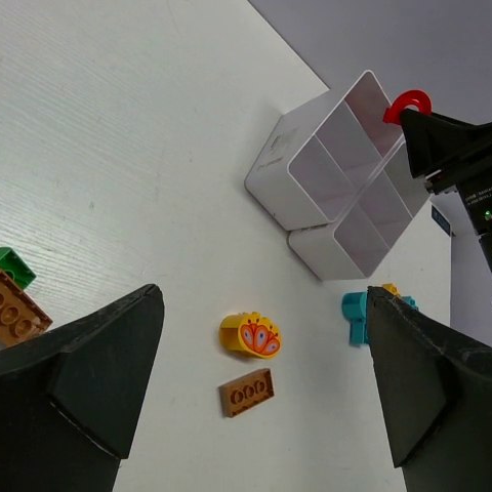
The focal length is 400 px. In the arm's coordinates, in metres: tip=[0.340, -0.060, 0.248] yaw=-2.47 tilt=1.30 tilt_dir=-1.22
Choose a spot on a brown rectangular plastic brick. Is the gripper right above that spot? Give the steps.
Brown rectangular plastic brick: pixel (249, 390)
Spot straight below the gripper: (39, 326)
Offset right in the image ≈ 0.212 m
Offset up in the image ≈ -0.053 m
Image right, in the arm's axes = (cos(yaw), sin(yaw)) = (cos(-2.47), sin(-2.47)) = (-0.783, -0.622)
Image up, in the arm's axes = (-sin(yaw), cos(yaw)) = (0.622, -0.783)
Move = offset right · image right + offset up · image up = 0.212 · (-0.783, -0.622) + (-0.053) · (0.622, -0.783) = (-0.199, -0.090) m
New position = tip + move = (0.340, -0.060) + (-0.199, -0.090) = (0.141, -0.150) m
Distance to move = √((-0.199)² + (-0.090)²) = 0.218 m
Lined up (within 0.02 m)? 0.218 ≥ 0.02, so no
